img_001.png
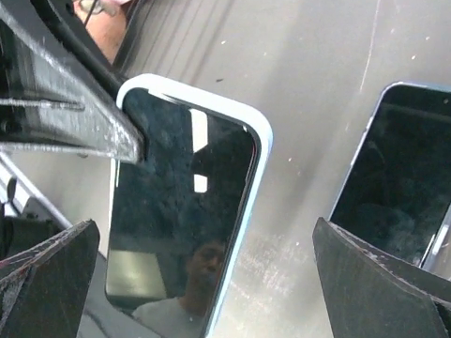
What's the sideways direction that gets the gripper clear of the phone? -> left
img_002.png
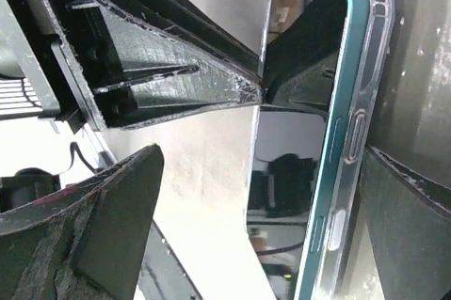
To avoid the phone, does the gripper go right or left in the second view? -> left
